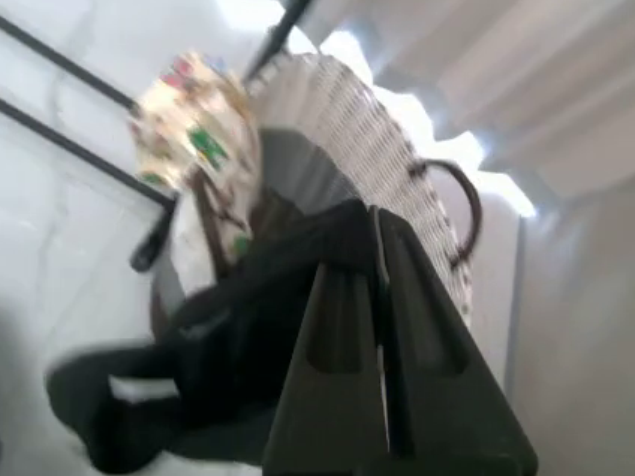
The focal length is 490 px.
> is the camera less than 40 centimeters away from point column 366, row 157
No.
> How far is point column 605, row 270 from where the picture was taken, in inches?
44.2 inches or so.
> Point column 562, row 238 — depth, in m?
Looks like 1.269 meters.
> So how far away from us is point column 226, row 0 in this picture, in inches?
Roughly 44.7 inches.
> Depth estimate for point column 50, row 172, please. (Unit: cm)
Estimated at 85.2 centimeters.
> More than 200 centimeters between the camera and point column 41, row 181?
No.
